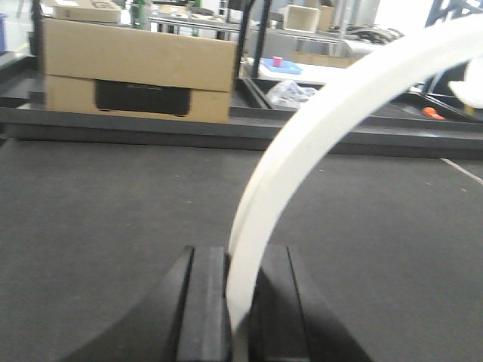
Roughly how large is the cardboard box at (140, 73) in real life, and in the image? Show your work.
Physical span ≈ 44.7 cm
Endpoints: (45, 64), (231, 82)
Span in the image = sqrt((231 - 45)^2 + (82 - 64)^2) = 187 px
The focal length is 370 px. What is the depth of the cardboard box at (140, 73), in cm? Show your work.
Distance = focal length * physical span / span in the image = 370 * 44.7 / 187 = 88.4 cm
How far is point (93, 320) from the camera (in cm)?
49.6
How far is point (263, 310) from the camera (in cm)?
8.5
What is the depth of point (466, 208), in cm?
92.8
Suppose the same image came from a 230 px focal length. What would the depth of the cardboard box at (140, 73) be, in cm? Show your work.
Distance = focal length * physical span / span in the image = 230 * 44.7 / 187 = 55.0 cm
